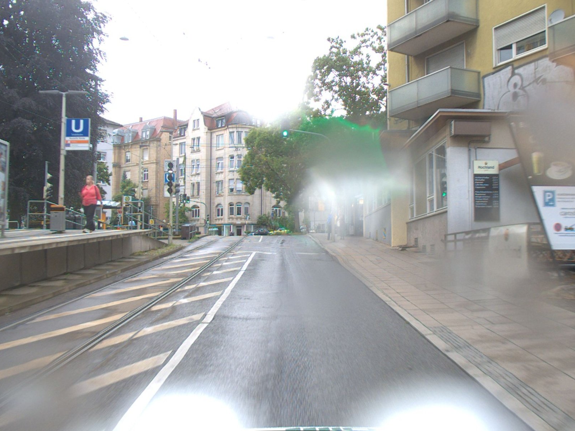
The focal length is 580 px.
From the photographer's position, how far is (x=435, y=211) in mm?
20855

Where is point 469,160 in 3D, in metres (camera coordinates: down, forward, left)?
(-1.65, 18.21, -5.76)

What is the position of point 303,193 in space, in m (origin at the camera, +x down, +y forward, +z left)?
(-2.55, 68.70, -1.86)

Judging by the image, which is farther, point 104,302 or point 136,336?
point 104,302

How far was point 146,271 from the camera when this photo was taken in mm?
14849

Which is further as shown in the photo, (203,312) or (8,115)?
(8,115)

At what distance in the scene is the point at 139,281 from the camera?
41.0ft

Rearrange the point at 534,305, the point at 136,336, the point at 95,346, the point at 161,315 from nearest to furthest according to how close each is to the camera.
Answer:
the point at 95,346, the point at 136,336, the point at 161,315, the point at 534,305

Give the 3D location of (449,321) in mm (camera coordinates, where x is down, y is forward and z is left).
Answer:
(1383, 7885, -2219)

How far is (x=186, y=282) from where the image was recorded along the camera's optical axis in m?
12.2

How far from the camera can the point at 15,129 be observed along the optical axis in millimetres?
36129

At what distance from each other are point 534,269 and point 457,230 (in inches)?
286

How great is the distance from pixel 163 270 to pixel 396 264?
22.2 ft

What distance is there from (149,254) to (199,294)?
31.3 ft

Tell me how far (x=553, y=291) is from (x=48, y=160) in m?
35.3

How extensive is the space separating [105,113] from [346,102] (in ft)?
62.7

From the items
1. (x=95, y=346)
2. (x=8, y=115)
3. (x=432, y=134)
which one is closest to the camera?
(x=95, y=346)

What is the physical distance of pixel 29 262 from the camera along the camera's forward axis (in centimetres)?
1155

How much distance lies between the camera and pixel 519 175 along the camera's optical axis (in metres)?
17.5

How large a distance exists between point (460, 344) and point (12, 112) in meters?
35.4

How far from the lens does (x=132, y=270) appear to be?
49.6ft

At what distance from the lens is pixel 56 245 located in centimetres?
1295

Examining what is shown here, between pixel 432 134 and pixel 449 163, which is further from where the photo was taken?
pixel 432 134
